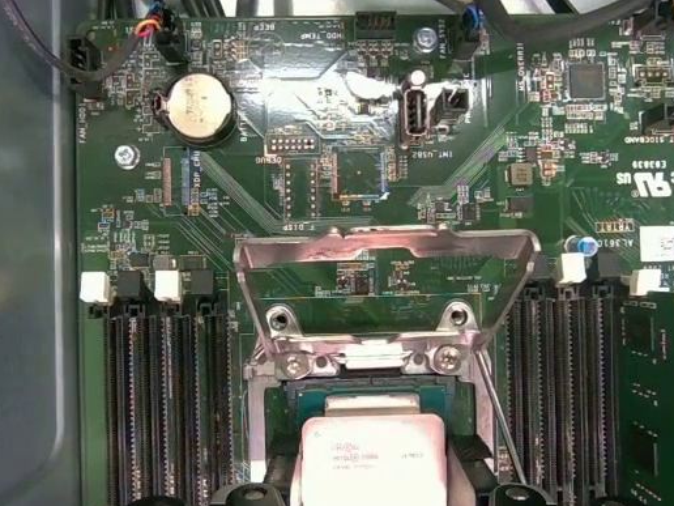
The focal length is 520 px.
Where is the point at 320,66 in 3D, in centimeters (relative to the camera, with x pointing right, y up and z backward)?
(-0.5, 5.9, -16.5)

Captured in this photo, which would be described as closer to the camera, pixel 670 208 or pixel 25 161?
pixel 25 161

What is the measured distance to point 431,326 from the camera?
0.534 feet

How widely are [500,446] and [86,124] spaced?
0.165m

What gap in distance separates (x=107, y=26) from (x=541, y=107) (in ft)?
0.462

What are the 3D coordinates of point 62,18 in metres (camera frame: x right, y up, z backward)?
(-0.084, 0.072, -0.159)

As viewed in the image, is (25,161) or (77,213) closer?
(25,161)

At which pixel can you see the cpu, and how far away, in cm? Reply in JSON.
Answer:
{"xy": [372, 480], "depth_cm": 14.8}

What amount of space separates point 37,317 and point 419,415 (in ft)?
0.372

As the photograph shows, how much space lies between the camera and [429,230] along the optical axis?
0.163 meters

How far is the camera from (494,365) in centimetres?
16.1

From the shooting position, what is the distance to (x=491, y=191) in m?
0.164

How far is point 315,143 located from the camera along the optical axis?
16.4 centimetres

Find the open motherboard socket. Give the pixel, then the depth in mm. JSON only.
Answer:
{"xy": [367, 361], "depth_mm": 156}

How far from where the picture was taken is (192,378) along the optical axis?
160 mm

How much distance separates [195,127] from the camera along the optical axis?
0.520 ft

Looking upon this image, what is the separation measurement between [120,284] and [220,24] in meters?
0.087

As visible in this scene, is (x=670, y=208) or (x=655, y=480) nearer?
(x=655, y=480)

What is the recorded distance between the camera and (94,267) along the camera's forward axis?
16.3cm
